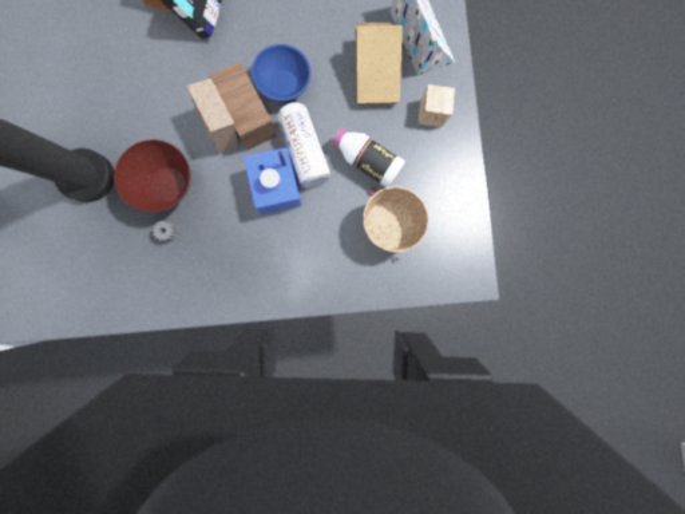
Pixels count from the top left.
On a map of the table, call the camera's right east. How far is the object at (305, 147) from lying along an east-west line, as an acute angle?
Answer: Approximately 70°
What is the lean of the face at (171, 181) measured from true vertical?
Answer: Approximately 90°
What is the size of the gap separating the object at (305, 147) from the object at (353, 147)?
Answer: Approximately 2.3 centimeters
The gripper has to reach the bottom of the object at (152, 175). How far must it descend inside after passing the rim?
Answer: Approximately 5.0 centimeters
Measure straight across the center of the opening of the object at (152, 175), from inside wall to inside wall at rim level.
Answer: Approximately 11.5 centimeters
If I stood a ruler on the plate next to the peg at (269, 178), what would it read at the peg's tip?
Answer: Approximately 2.1 centimeters
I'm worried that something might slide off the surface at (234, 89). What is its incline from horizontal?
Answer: Approximately 0°
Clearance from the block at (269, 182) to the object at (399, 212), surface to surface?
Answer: Approximately 10.8 centimeters
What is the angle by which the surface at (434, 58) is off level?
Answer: Approximately 90°
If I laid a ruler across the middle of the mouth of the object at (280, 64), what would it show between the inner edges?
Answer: Approximately 9.4 centimeters
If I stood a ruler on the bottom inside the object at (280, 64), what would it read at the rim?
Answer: Approximately 2.9 centimeters
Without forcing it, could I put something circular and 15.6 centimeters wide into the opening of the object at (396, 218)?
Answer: No
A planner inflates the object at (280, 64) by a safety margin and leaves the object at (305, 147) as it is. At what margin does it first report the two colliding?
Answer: Approximately 1.4 centimeters
